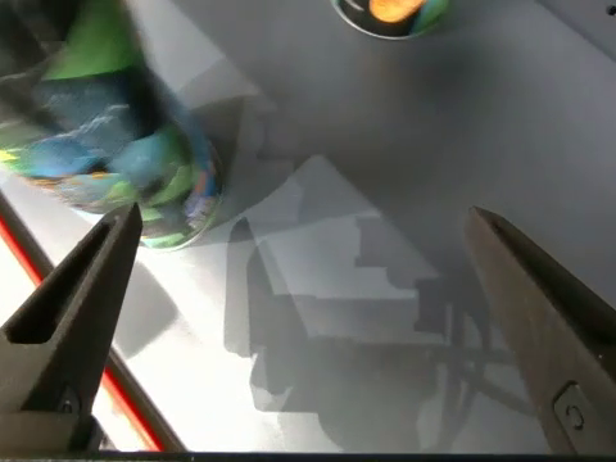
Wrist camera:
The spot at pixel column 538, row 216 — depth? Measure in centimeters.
22.6 centimeters.
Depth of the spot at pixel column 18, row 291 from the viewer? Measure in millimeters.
202 millimeters.
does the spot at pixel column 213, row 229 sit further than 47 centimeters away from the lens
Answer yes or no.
No.
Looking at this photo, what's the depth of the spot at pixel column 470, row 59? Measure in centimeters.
24.7 centimeters.
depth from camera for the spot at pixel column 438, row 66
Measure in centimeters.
24.5 centimeters.
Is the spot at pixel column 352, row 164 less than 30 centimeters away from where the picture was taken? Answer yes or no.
Yes.
